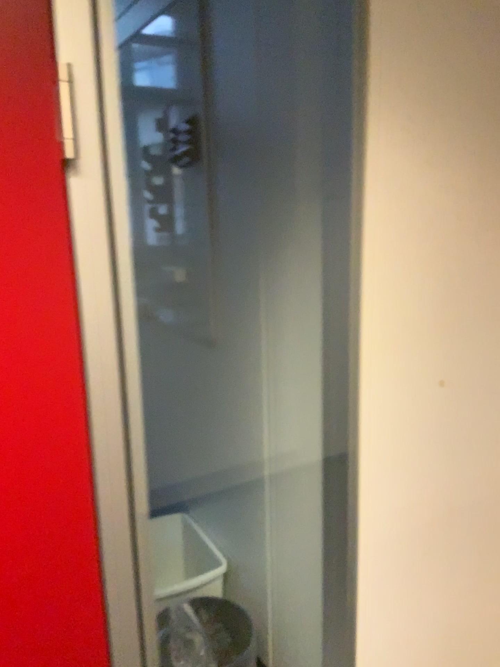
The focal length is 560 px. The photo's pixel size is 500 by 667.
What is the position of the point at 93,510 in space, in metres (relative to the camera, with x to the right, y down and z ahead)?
(-0.24, 0.29, 0.87)

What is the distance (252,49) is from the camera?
1.36m

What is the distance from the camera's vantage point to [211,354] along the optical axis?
1770mm

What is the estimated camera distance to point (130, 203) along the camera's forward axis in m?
2.15

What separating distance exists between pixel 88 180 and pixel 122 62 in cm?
146

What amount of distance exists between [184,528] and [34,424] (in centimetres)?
147

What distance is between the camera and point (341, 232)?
106cm

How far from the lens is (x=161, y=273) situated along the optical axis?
202 centimetres

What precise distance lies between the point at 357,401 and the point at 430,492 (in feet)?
1.12

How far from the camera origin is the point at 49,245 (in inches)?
30.2

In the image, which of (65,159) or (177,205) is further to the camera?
(177,205)

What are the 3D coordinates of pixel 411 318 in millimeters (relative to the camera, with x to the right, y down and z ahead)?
(334, -17, 1155)

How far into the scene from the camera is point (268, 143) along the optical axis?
1.35 m

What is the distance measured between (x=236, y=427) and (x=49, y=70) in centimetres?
117

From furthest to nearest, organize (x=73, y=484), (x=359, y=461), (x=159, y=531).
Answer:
(x=159, y=531) > (x=359, y=461) > (x=73, y=484)

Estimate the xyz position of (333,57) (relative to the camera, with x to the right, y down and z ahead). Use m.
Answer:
(0.15, -0.49, 1.03)

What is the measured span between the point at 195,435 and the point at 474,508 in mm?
958

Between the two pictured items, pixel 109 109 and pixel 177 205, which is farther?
pixel 177 205

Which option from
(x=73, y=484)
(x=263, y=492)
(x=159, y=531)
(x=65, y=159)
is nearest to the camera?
(x=65, y=159)

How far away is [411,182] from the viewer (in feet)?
3.59

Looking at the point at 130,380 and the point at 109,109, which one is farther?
the point at 130,380

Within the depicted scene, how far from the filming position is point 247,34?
4.51 feet

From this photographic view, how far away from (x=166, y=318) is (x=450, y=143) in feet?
3.91
